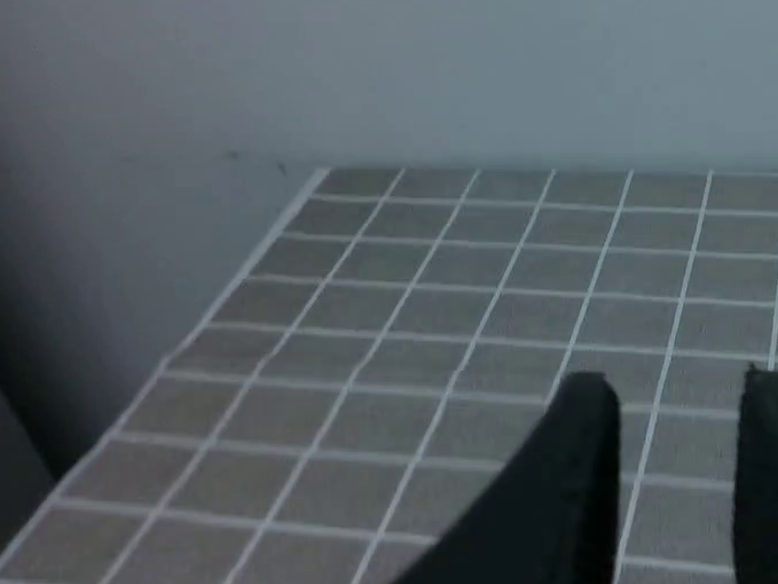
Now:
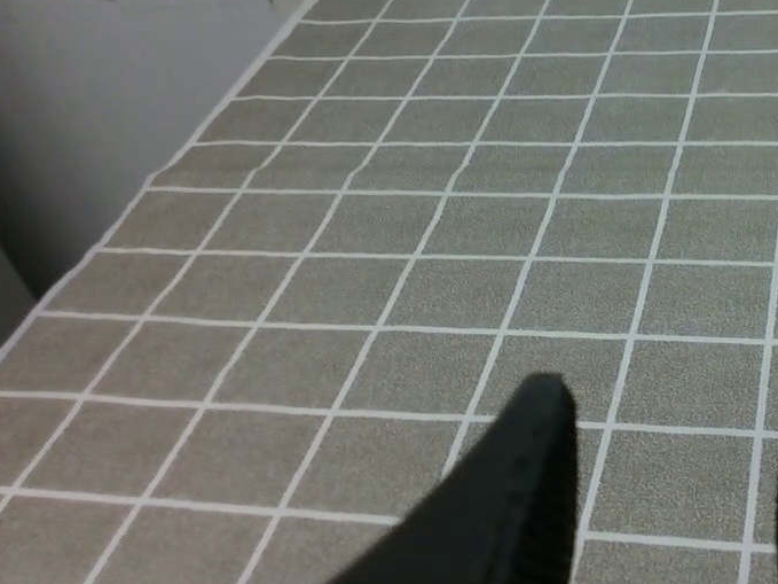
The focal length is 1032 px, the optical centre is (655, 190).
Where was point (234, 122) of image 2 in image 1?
[245, 303]
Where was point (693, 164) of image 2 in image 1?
[681, 375]
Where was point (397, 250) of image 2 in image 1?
[398, 452]
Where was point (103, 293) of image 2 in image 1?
[118, 482]
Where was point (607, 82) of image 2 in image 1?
[602, 279]
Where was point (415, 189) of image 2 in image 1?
[417, 387]
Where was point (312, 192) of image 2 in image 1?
[319, 385]
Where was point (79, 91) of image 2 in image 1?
[88, 236]
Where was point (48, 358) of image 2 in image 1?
[62, 550]
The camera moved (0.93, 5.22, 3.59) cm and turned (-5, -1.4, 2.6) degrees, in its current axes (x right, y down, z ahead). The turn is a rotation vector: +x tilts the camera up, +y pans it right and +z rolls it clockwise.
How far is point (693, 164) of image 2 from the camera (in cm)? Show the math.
Same point in image 1: (681, 375)
Lens distortion: small
Corrected for the turn = (681, 375) rotated by (5, 1.4, -2.6) degrees = (712, 281)
Shift in y = 281 - 164 = 117 px
Pixels from centre = 281 - 190 = 91 px
Depth = (focal length × move down - pixels from centre × move ahead) / shift = (1032 × 5.22 - 91 × 3.59) / 117 = (5387.04 - 326.69) / 117 = 5060.35 / 117 = 43.3 cm
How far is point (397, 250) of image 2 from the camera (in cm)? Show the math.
Same point in image 1: (398, 452)
Lens distortion: small
Corrected for the turn = (398, 452) rotated by (5, 1.4, -2.6) degrees = (439, 367)
Shift in y = 367 - 250 = 117 px
Pixels from centre = 367 - 190 = 177 px
Depth = (focal length × move down - pixels from centre × move ahead) / shift = (1032 × 5.22 - 177 × 3.59) / 117 = (5387.04 - 635.43) / 117 = 4751.61 / 117 = 40.6 cm
